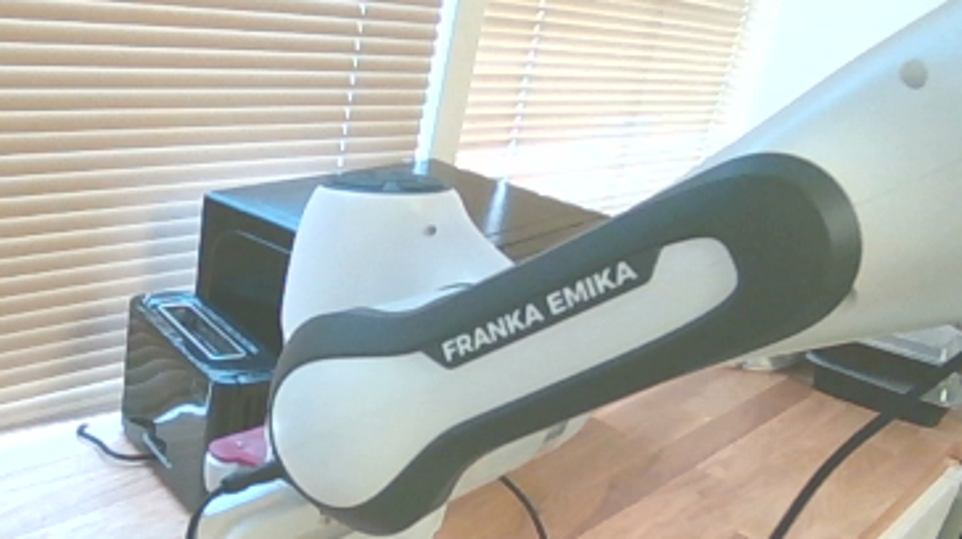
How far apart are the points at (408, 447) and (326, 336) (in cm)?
6.1
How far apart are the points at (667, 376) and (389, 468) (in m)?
0.12
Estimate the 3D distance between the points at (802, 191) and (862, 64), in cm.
6.1
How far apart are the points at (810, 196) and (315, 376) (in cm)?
20.1
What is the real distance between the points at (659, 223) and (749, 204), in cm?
3.0
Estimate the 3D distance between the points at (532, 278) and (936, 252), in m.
0.13
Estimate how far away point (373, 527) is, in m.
0.46
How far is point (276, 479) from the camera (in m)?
0.58
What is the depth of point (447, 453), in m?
0.42
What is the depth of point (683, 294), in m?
0.36
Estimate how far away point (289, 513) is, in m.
0.58
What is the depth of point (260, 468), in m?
0.58
